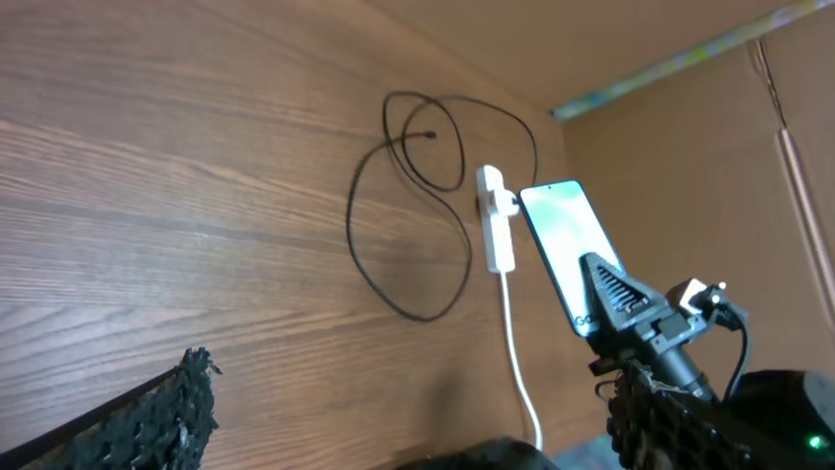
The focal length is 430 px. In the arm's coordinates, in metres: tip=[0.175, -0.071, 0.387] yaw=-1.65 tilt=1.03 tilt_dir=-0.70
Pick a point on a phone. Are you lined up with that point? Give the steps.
Phone: at (566, 229)
Going straight down, the gripper lands at: (99, 373)
Error right in the picture ~ 0.317 m
Error up in the picture ~ 0.143 m
Picture right, in the arm's axes = (cos(yaw), sin(yaw)) = (cos(-1.65), sin(-1.65)) = (-0.079, -0.997)
Picture up, in the arm's axes = (-sin(yaw), cos(yaw)) = (0.997, -0.079)
Move = error right * picture right + error up * picture up = 0.317 * (-0.079, -0.997) + 0.143 * (0.997, -0.079) = (0.118, -0.327) m
Target = tip + move = (0.175, -0.071) + (0.118, -0.327) = (0.293, -0.398) m
Length of the move = sqrt(0.118**2 + (-0.327)**2) = 0.348 m
Lined up (within 0.02 m)? 0.348 >= 0.02, so no
